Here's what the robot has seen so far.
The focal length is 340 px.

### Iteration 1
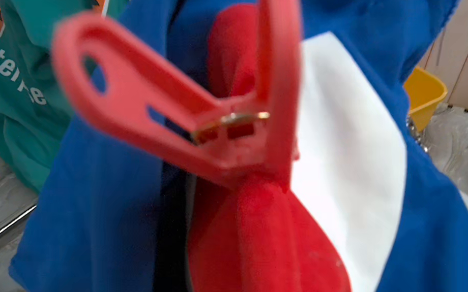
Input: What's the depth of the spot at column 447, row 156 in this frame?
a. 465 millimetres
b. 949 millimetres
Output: a
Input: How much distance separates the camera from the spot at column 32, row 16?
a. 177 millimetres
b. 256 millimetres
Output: b
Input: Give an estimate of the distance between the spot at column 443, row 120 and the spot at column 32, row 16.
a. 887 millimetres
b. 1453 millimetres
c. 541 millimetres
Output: c
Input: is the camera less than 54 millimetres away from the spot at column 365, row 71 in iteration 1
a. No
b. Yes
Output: a
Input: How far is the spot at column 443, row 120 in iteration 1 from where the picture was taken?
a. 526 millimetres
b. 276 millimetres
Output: a

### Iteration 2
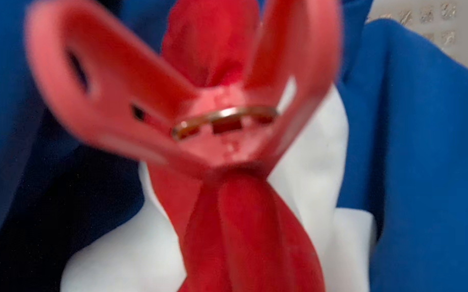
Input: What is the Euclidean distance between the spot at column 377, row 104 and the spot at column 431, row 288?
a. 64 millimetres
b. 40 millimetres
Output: a
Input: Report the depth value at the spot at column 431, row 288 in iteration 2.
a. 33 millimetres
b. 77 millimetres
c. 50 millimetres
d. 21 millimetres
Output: b
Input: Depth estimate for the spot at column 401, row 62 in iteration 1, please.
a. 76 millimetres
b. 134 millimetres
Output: b
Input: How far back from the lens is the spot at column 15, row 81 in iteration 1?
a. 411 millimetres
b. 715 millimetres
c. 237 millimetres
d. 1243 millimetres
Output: a
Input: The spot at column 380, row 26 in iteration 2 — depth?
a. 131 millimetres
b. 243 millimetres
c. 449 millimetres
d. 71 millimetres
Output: a
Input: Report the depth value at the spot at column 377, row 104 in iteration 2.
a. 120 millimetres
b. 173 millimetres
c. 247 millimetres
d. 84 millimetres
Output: a
